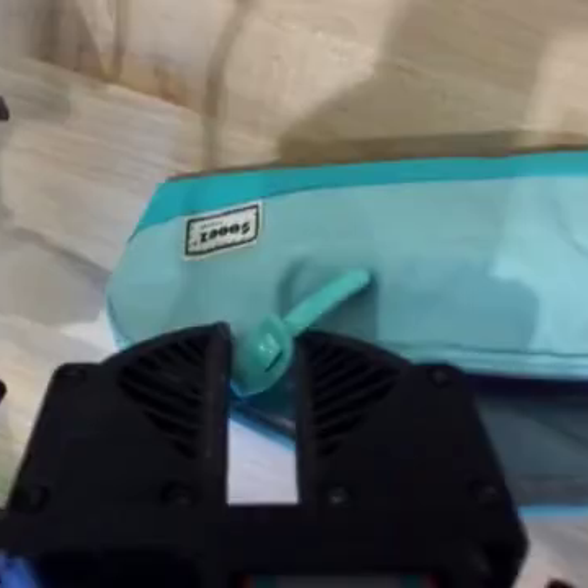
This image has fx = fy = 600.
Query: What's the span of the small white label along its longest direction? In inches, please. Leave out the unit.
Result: 1.3
